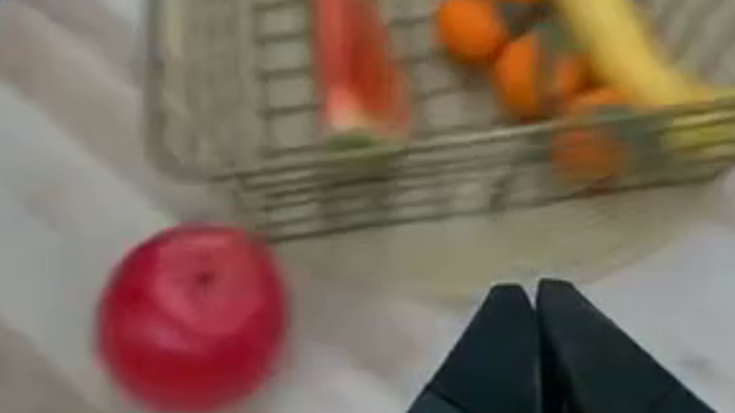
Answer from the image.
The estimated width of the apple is seven centimetres.
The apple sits thirty-three centimetres from the camera.
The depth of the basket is forty-eight centimetres.
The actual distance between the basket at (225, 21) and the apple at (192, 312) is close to twenty-one centimetres.
